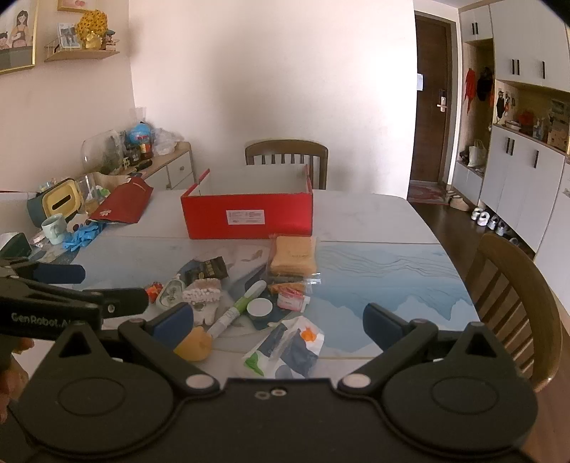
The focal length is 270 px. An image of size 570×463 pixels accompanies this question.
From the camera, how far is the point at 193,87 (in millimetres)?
1225

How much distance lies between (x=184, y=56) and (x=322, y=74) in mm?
758

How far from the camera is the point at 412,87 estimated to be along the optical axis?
3.584 feet

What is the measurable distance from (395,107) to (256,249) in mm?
1170

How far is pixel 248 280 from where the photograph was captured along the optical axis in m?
0.46

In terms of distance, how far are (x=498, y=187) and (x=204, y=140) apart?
96.13 inches

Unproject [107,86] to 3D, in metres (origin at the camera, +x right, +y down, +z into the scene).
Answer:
(-0.906, -0.819, 0.989)

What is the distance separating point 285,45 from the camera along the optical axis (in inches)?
42.02

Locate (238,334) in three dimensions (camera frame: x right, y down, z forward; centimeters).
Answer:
(-6.0, 13.2, 36.3)

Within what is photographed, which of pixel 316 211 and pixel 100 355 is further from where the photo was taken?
pixel 316 211

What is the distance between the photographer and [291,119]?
129.4cm

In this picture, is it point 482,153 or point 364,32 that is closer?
point 364,32

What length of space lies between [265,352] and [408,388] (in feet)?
0.83

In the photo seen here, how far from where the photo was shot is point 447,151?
2.55 meters

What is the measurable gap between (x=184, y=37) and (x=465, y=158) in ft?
9.66

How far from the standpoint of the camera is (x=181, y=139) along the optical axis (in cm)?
140.3

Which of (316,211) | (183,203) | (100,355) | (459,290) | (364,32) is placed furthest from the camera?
(364,32)

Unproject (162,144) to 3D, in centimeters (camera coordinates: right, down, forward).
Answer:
(-64.2, -54.3, 128.7)

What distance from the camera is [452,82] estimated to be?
2.10 metres

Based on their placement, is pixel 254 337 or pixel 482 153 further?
pixel 482 153

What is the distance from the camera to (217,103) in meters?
1.27

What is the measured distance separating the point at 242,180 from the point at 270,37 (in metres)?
0.93

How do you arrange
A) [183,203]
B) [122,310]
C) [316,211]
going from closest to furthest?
[122,310] → [183,203] → [316,211]
